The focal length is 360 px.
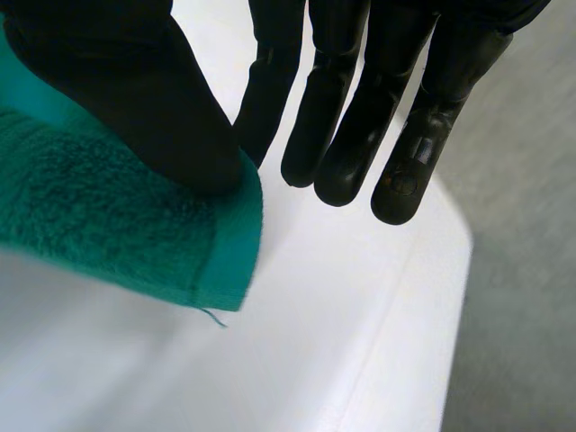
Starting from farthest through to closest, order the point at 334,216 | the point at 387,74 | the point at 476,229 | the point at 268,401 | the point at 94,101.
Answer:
the point at 476,229 > the point at 334,216 > the point at 268,401 > the point at 387,74 > the point at 94,101

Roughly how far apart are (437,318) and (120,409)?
39.3 centimetres

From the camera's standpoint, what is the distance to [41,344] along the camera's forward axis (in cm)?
17.8

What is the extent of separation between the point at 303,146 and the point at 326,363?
0.222 m

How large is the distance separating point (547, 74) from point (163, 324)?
1.941ft

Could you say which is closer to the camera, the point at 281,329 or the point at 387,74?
the point at 387,74

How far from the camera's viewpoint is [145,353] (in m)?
0.210

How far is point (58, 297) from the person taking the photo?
187 millimetres

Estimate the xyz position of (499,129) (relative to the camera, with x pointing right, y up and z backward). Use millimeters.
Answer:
(341, 134, -559)

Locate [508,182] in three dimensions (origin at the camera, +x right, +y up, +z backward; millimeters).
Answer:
(375, 52, -588)

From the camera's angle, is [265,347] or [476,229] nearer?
[265,347]

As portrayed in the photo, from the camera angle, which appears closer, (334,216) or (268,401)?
(268,401)

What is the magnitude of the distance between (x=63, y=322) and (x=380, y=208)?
0.572 feet

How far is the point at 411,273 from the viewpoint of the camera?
1.480 ft

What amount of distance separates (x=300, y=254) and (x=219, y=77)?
7.77 inches

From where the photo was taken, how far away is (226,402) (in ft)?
0.757

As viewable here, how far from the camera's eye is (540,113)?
1.719ft

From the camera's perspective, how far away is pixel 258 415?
243 mm

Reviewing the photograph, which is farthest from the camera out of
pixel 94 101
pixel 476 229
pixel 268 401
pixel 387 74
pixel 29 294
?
pixel 476 229

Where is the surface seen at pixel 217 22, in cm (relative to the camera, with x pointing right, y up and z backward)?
(-7.4, 20.9, -38.7)

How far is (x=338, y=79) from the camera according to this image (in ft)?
0.450

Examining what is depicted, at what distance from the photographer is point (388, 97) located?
12.8 centimetres

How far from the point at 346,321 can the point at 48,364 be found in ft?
0.778
